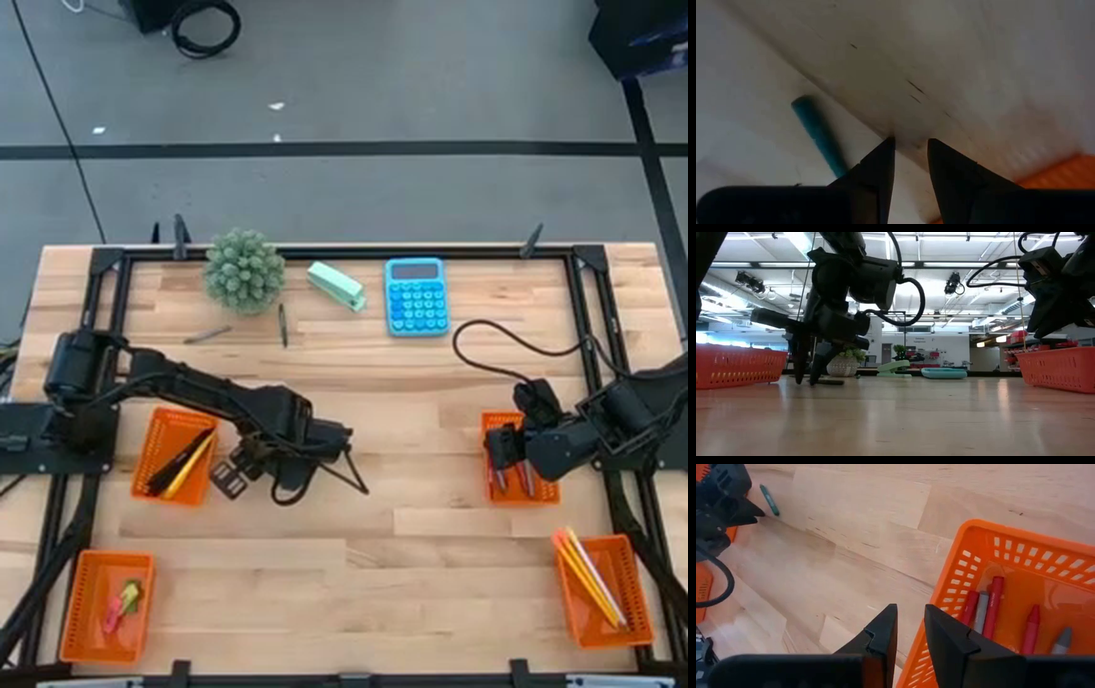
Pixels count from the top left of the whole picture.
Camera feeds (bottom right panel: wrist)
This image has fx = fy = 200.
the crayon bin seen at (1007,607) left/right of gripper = right
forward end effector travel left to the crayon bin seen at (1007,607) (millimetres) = 45
